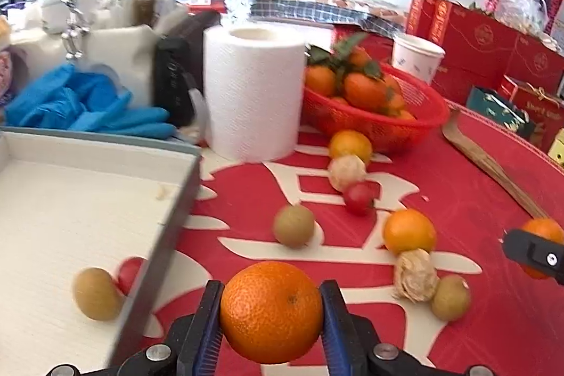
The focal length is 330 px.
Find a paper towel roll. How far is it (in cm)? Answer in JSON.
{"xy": [253, 64], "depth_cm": 21.0}
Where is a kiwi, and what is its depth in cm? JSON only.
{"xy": [99, 300], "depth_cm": 14.2}
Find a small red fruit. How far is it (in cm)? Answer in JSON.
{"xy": [125, 273], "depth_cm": 15.7}
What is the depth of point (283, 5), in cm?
129.7
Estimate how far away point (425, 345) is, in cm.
16.1
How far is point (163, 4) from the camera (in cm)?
26.3
